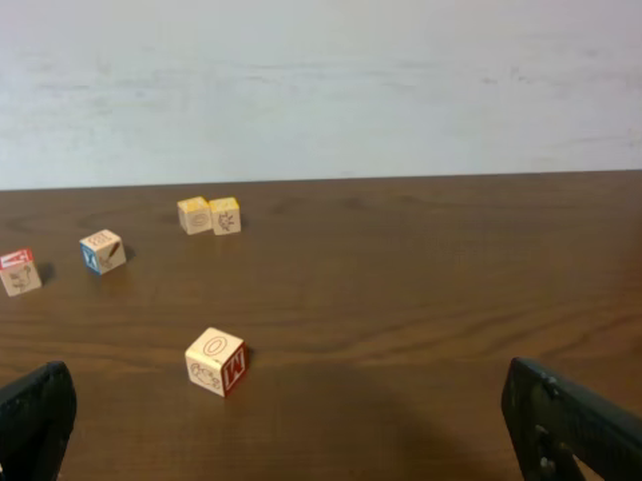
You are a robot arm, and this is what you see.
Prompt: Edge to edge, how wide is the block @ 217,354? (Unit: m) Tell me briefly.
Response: The block @ 217,354 is approximately 0.042 metres in width.

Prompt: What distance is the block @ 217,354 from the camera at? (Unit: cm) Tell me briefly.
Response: The camera is separated from the block @ 217,354 by 29.0 centimetres.

